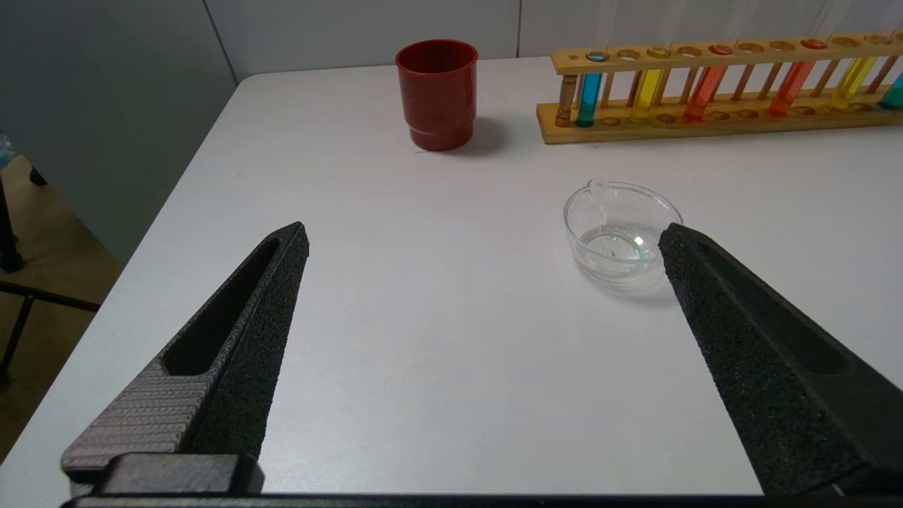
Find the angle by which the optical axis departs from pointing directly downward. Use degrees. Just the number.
42
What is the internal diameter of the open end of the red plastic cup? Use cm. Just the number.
7.6
